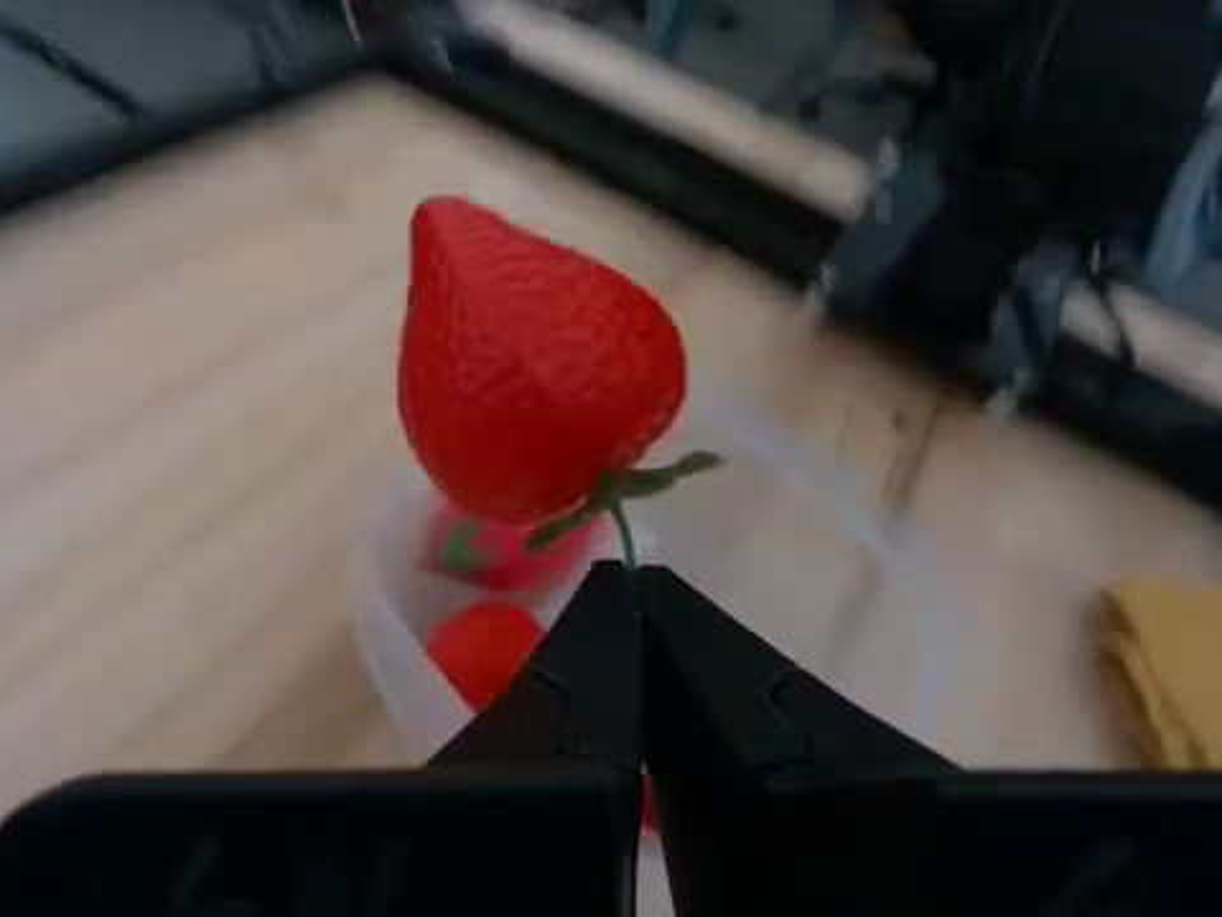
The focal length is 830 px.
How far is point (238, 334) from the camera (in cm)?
35.6
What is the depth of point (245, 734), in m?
0.246
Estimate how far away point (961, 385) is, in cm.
43.6
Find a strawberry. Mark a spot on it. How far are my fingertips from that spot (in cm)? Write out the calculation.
Where the fingertips would meet: pixel (632, 610), depth ≈ 11.0 cm
Strawberry: pixel (479, 645), depth ≈ 23.8 cm
Forward = object depth - fingertip depth = 23.8 - 11.0 = 12.8 cm
Right of the fingertips ≈ -3.2 cm
Down from the fingertips ≈ 3.3 cm
Total distance = sqrt(forward^2 + right^2 + down^2) = sqrt(12.8^2 + (-3.2)^2 + 3.3^2) = 13.6 cm
